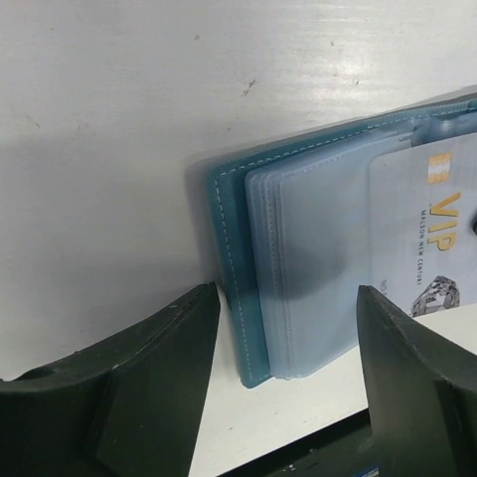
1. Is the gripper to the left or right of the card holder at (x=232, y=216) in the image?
Right
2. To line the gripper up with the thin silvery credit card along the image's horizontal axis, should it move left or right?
Right
